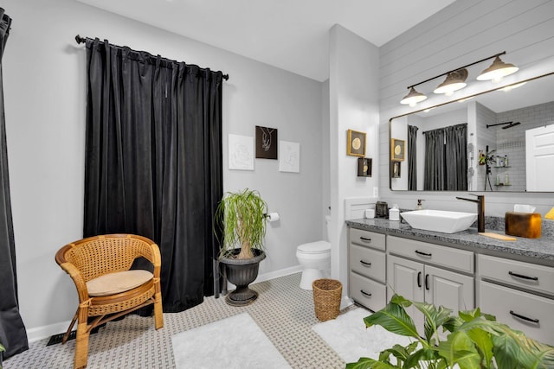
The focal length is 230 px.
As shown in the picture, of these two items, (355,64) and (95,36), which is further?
(355,64)

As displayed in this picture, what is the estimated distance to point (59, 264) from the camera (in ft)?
5.06

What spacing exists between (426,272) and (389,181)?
1.06m

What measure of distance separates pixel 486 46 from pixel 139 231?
10.8ft

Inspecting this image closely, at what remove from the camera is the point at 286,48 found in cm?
267

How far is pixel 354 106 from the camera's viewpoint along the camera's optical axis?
7.98 feet

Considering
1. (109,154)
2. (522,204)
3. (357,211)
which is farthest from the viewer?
(357,211)

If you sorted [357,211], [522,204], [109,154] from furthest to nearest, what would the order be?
[357,211]
[109,154]
[522,204]

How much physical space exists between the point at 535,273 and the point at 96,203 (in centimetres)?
299

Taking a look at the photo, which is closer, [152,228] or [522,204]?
[522,204]

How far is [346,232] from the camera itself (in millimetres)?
2344

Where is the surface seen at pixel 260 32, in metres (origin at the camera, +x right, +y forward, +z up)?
(-0.16, 2.40, 1.57)

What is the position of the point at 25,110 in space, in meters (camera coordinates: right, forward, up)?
(-1.91, 1.77, 0.56)

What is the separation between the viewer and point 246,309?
221 centimetres

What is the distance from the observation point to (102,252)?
1.92 metres

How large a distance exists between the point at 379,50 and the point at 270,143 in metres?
1.64

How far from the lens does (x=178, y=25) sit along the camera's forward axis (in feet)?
7.47

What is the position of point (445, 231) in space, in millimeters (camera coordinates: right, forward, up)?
(1219, 1689, -338)

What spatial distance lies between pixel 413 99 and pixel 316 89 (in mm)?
1505

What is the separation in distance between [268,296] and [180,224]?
1.19 m

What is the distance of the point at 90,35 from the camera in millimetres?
1990

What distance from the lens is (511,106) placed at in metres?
1.74

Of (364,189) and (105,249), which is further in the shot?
(364,189)
